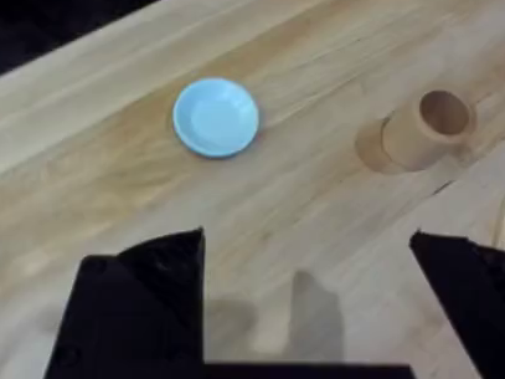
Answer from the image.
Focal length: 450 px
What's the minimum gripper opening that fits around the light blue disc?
Looks like 0.082 m.

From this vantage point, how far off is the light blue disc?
The light blue disc sits about 0.429 m away.

